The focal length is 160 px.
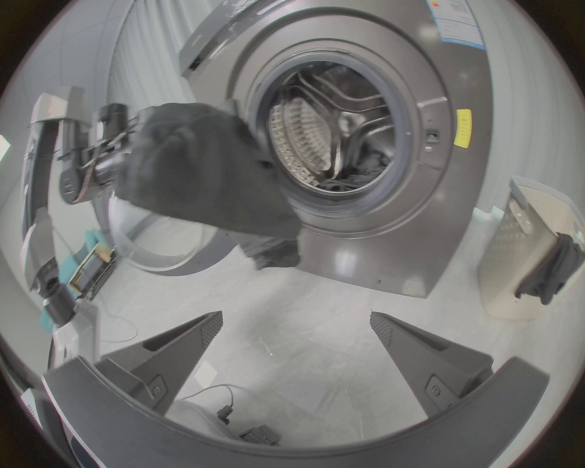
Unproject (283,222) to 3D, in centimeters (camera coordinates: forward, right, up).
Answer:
(17.2, -1.1, 1.3)

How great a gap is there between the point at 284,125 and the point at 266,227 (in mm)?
543

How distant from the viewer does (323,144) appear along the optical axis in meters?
0.528

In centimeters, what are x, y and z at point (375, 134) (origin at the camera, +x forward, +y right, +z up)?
(41.8, 26.4, 31.9)

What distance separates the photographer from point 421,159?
188 millimetres

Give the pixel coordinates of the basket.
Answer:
(518, 267)

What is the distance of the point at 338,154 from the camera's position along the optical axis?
0.522 metres

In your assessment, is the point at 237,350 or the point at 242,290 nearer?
the point at 237,350

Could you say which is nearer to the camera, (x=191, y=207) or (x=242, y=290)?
(x=191, y=207)

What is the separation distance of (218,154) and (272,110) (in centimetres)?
30.1

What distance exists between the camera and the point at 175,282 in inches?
32.83

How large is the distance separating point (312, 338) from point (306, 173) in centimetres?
59.6

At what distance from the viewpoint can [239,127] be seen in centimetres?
13.6

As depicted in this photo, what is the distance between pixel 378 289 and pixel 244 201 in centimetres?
48.9

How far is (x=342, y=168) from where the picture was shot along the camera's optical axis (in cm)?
55.7

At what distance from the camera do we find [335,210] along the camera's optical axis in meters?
0.358

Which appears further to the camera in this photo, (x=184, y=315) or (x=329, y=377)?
(x=184, y=315)

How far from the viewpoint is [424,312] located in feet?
1.182
